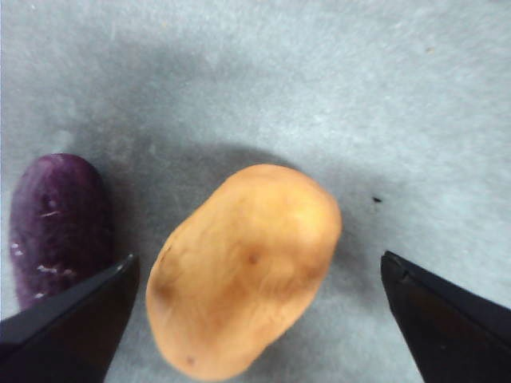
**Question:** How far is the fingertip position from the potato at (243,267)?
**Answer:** 1.1 cm

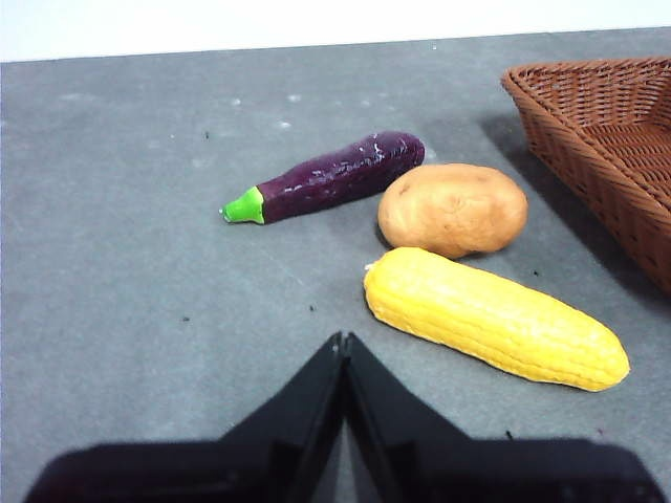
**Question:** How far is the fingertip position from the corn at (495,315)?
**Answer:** 12.2 cm

